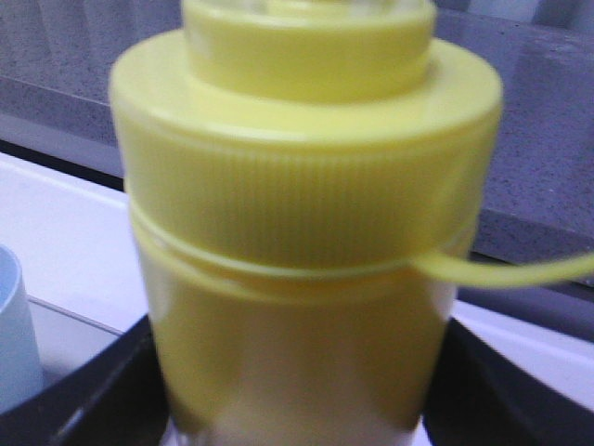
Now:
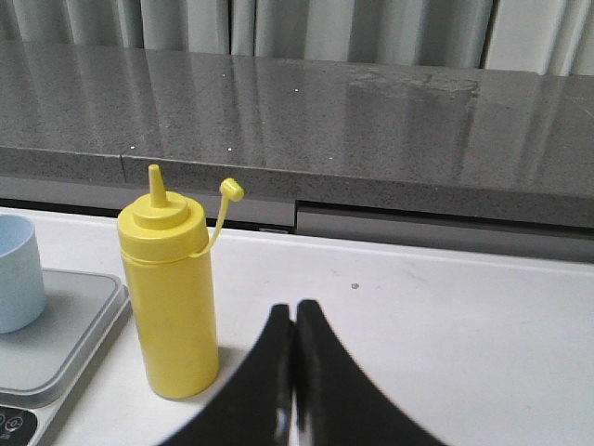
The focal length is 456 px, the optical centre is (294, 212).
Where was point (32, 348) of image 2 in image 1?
out of view
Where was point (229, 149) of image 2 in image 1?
hidden
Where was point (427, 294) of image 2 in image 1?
out of view
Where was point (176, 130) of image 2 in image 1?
hidden
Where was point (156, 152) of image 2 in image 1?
hidden
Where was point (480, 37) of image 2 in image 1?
out of view
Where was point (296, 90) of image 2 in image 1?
hidden
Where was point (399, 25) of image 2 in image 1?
out of view
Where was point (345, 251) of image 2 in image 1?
[544, 352]
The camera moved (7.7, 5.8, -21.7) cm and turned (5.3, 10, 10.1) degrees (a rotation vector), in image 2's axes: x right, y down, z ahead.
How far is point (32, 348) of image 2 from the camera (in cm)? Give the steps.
Same point in image 1: out of view, so can't triangulate
Depth by eye ≈ 38.5 cm
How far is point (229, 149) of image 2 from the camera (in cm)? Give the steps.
Same point in image 1: hidden, so can't triangulate
Depth by eye ≈ 61.0 cm
